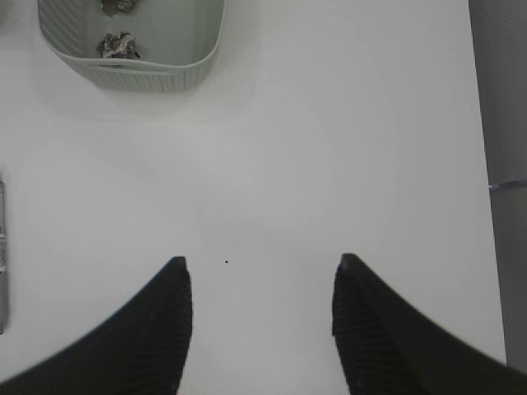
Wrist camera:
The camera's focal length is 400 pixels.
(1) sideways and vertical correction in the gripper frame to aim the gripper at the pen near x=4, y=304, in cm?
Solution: left by 23.4, then down by 18.6
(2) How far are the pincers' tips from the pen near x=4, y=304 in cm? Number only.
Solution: 36.1
